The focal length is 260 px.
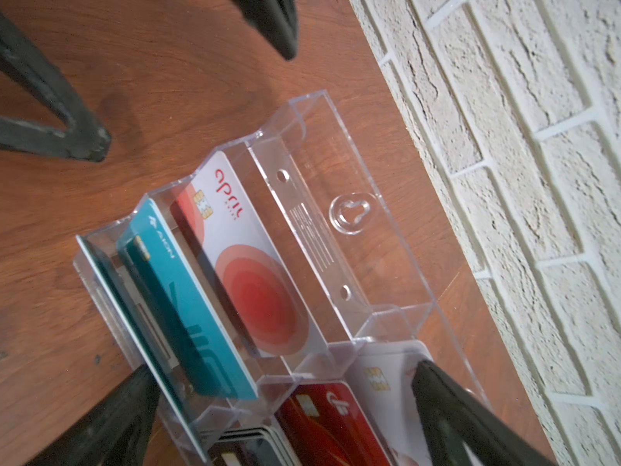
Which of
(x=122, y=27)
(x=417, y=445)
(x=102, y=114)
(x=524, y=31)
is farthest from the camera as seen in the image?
(x=524, y=31)

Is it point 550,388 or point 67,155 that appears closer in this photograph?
point 67,155

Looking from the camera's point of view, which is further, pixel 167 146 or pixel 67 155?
pixel 167 146

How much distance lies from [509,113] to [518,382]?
0.330m

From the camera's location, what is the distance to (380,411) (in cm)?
12.5

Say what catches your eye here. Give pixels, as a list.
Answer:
- tray (351, 225)

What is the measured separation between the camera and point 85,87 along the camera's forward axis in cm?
14.1

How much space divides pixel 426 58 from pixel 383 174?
0.551 feet

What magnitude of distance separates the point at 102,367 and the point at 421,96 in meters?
0.429

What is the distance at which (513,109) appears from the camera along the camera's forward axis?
0.322 meters

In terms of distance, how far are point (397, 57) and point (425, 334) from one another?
34.1 centimetres

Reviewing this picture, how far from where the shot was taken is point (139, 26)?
0.173 meters

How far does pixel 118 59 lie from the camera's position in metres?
0.158

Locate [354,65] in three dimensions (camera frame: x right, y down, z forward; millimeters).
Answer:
(55, -204, 344)

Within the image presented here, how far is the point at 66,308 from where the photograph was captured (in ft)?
0.375

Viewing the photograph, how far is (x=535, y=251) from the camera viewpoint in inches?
13.84

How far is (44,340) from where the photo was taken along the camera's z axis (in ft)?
0.352

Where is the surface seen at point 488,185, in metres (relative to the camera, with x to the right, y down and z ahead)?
(0.226, -0.058, 0.359)
